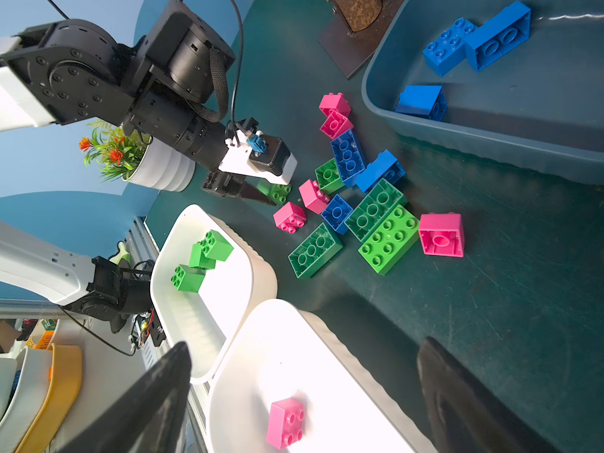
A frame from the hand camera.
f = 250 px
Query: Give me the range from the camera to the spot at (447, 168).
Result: approximately 25.9 cm
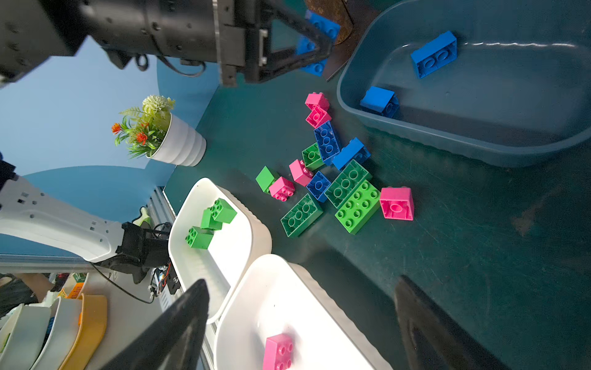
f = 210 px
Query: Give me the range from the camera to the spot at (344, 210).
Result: approximately 28.2 cm
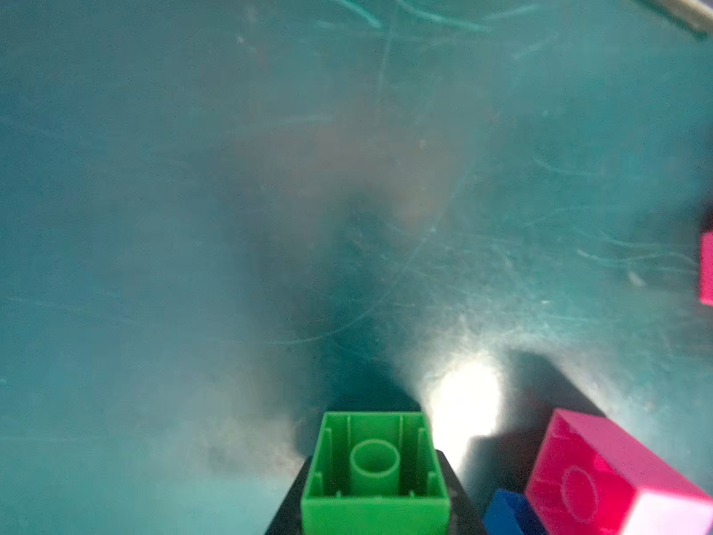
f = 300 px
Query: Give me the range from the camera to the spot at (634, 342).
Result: approximately 8.5 cm
